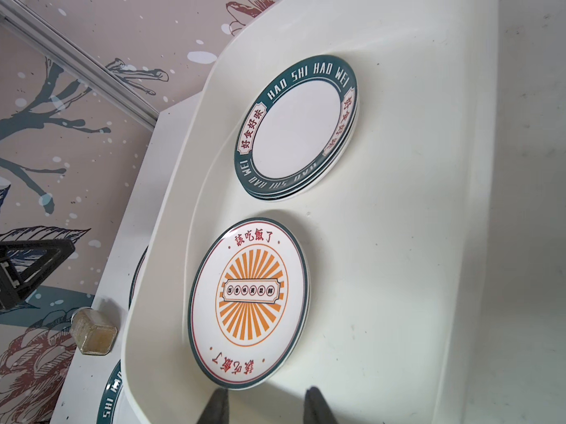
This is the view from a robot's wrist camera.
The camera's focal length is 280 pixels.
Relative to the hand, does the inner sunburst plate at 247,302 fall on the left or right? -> Left
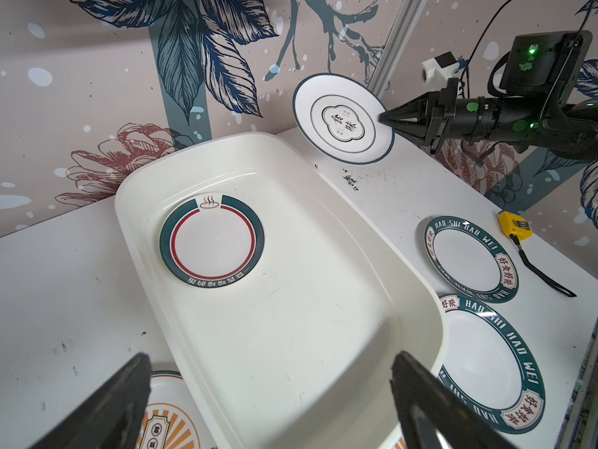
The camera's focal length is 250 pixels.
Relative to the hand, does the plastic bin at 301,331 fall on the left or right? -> Right
